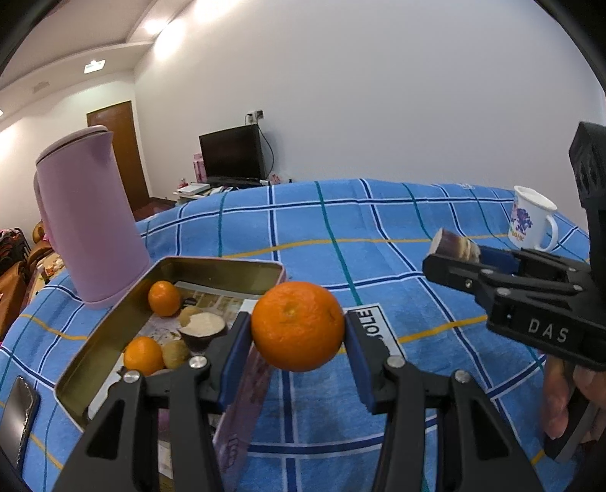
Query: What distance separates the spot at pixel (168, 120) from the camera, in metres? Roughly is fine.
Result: 2.33 metres.
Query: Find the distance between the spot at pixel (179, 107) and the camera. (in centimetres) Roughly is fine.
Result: 210 centimetres.
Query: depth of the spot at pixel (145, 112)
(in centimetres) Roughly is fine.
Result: 263 centimetres.
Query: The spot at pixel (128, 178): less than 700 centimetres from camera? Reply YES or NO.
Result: YES.
